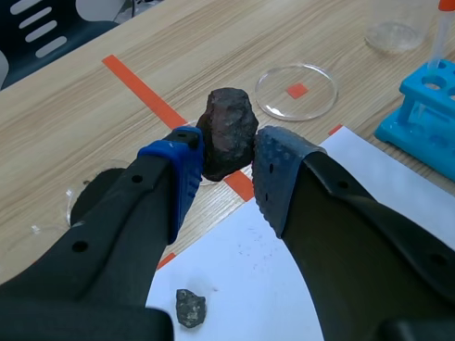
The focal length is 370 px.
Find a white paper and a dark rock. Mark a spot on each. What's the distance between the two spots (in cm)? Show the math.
White paper: at (261, 313), depth ≈ 27.9 cm
Dark rock: at (191, 307), depth ≈ 27.4 cm
Offset in the image plane ≈ 5.5 cm
Depth offset = 27.9 − 27.4 = 0.5 cm
Straight-line distance = √(offset in the image plane² + depth offset²) = √(5.5² + 0.5²) = 5.5 cm
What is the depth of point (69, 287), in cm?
6.7
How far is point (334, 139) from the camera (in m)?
0.370
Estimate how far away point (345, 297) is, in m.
0.095
